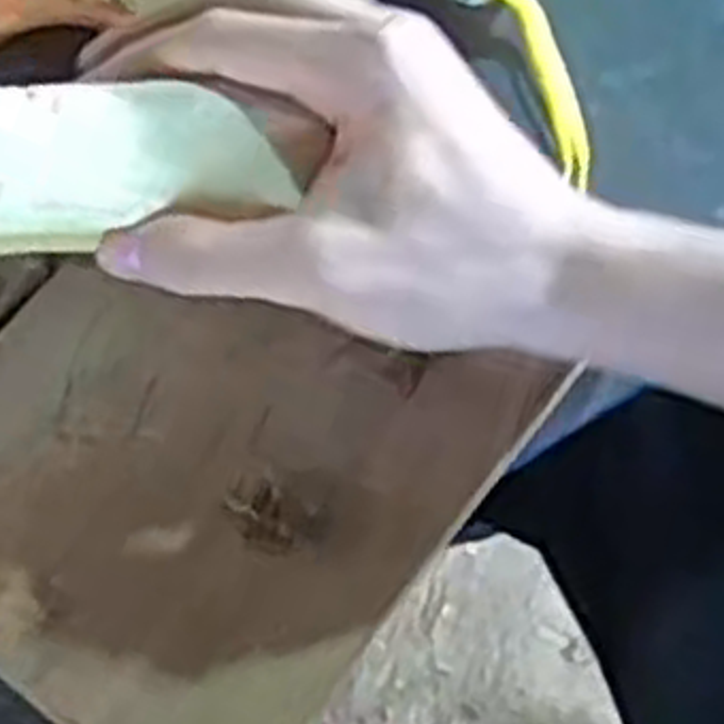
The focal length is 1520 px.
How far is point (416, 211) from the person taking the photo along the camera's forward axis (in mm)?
389

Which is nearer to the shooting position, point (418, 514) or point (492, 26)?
point (418, 514)

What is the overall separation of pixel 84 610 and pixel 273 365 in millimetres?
89

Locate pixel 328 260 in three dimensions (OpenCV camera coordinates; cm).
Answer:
(-0.9, -2.6, 39.2)

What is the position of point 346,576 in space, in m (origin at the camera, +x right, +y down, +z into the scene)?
(-0.005, 0.061, 0.439)

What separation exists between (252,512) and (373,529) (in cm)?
3.6

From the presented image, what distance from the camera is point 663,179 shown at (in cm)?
50.3

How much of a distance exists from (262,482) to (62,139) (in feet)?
0.382

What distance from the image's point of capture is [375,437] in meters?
0.449

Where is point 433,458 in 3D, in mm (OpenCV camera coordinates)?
(21, 28, 447)

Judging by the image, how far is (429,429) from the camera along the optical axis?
449 millimetres

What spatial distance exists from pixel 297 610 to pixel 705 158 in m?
0.202

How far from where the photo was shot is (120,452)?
1.478ft

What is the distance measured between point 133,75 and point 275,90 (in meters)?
0.039

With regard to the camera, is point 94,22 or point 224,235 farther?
point 94,22

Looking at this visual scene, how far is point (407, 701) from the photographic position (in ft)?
3.854

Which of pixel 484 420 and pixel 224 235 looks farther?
pixel 484 420

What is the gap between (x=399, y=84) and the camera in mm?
396

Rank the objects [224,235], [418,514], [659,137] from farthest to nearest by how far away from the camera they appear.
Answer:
[659,137]
[418,514]
[224,235]

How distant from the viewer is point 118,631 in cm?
43.3

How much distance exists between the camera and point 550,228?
39.9 centimetres

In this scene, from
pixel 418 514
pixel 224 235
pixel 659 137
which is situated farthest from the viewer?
pixel 659 137
